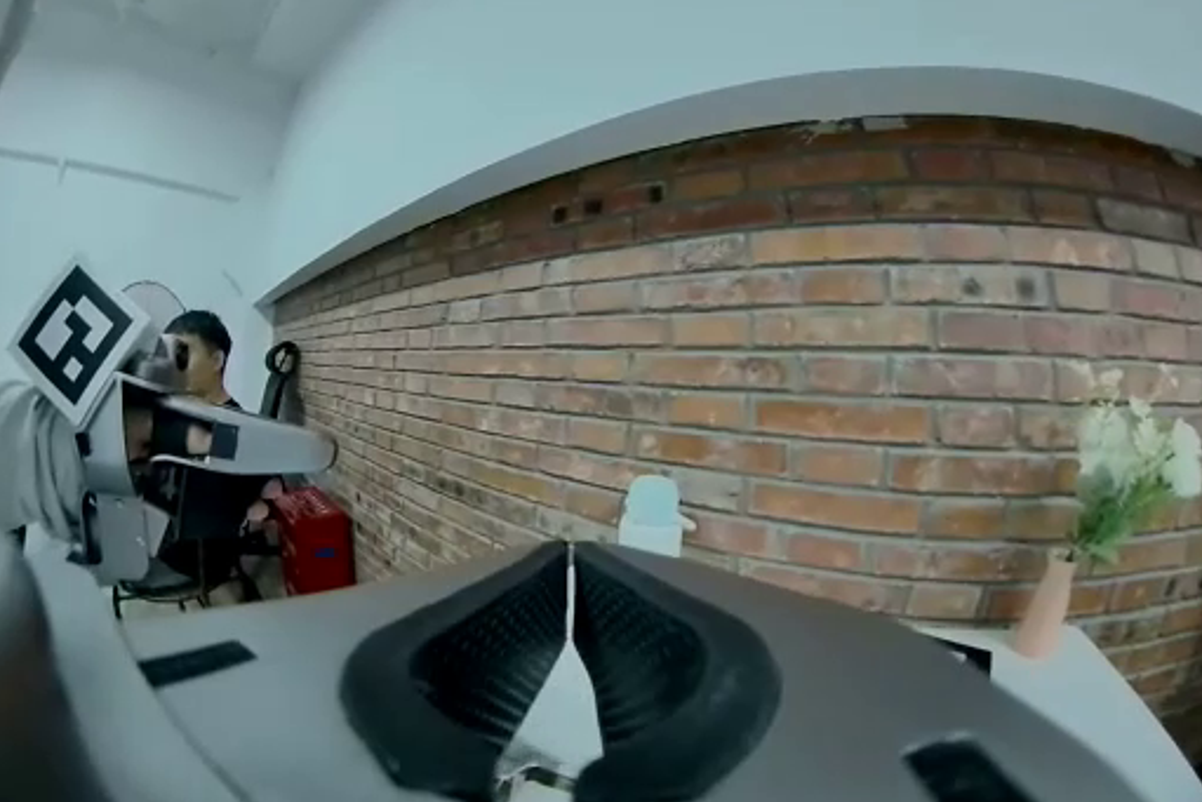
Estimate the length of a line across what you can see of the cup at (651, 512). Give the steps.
Real size ≈ 9.1 cm
Edges: (621, 507), (691, 520)
Apparent size = √((691 - 621)² + (520 - 507)²) = 71 px
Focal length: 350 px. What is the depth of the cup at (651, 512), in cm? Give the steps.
Distance = focal length × real size / apparent size = 350 × 9.1 / 71 = 44.9 cm
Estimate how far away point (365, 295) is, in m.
1.093
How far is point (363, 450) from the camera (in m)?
1.041
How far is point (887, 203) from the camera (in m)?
0.365
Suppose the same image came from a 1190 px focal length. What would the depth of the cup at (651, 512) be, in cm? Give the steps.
Distance = focal length × real size / apparent size = 1190 × 9.1 / 71 = 152.5 cm
